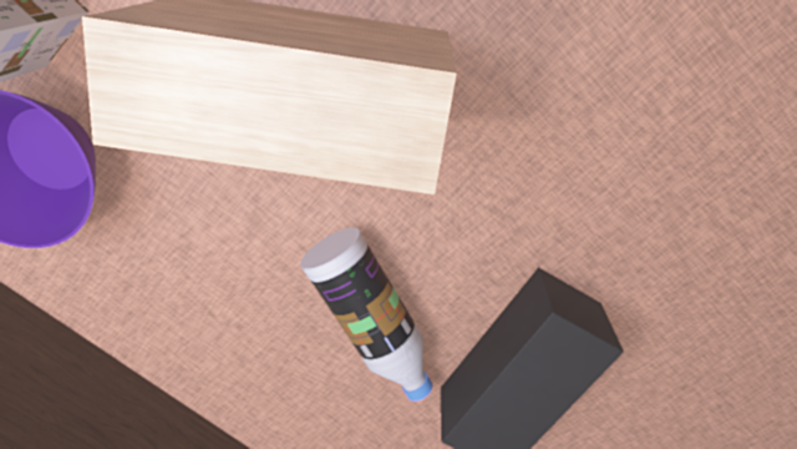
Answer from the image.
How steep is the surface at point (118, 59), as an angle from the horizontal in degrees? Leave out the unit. 0
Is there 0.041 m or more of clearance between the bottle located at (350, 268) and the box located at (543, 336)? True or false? False
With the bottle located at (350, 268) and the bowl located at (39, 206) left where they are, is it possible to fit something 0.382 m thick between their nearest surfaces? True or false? False
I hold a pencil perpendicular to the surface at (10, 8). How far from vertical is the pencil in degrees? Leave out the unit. 90
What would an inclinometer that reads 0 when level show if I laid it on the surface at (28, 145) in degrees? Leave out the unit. 0
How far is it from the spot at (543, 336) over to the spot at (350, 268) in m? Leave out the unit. 0.184
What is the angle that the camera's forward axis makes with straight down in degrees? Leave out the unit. 26
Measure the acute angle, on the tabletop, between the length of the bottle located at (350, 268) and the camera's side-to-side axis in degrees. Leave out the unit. 62
